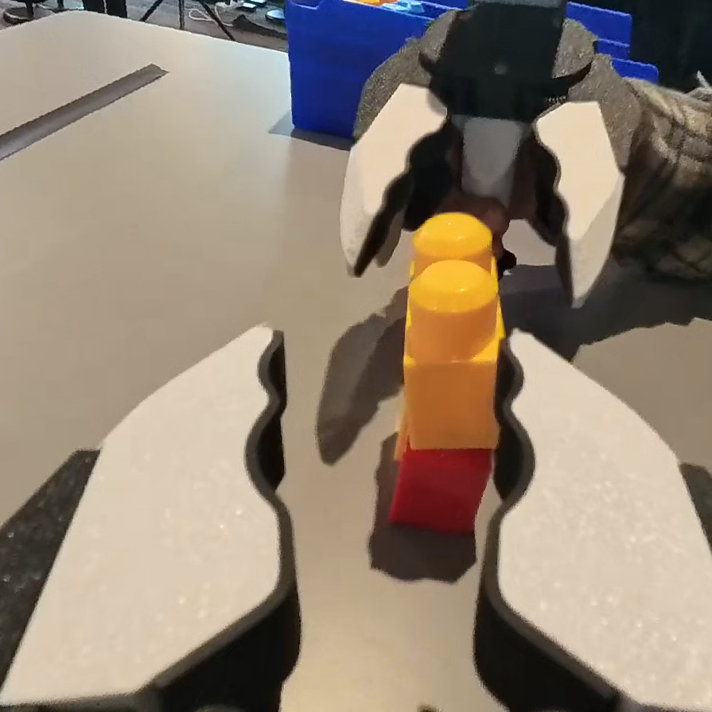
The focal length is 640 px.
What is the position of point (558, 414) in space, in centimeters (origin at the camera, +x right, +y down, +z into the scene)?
(3.3, 0.9, 10.0)

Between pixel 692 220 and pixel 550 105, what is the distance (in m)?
0.164

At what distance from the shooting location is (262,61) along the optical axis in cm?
69.4

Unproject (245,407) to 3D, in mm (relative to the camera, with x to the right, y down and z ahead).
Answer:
(-17, 8, 102)

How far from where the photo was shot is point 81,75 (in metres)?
0.590

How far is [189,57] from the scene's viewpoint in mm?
675

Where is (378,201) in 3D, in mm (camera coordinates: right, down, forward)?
(9, -54, 231)

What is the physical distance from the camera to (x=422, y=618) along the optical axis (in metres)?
0.210

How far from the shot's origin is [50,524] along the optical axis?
81 millimetres

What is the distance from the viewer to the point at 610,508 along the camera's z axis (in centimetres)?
8.1

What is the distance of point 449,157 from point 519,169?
1.31 inches

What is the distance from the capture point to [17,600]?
72mm

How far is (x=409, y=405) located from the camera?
0.661 feet

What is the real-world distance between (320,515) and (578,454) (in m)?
0.163

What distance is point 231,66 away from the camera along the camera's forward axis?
66.6cm
